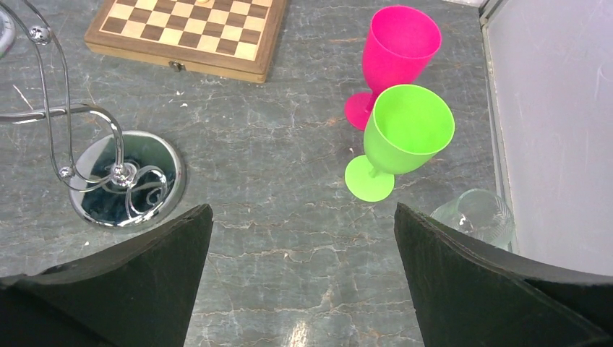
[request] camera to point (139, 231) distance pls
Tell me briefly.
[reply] In camera coordinates, point (139, 231) has a depth of 40.8cm.
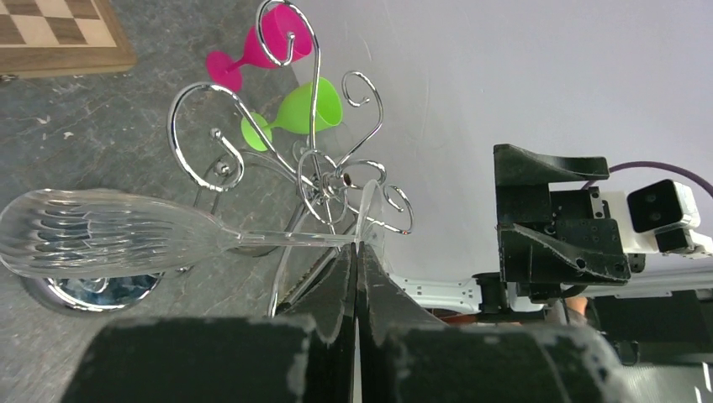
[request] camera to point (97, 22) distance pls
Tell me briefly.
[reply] In camera coordinates, point (97, 22) has a depth of 44.3cm.
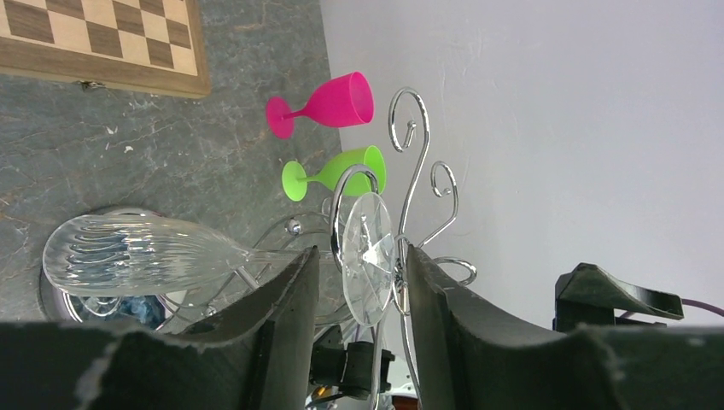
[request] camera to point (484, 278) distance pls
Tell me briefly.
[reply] In camera coordinates, point (484, 278) has a depth of 83.8cm.
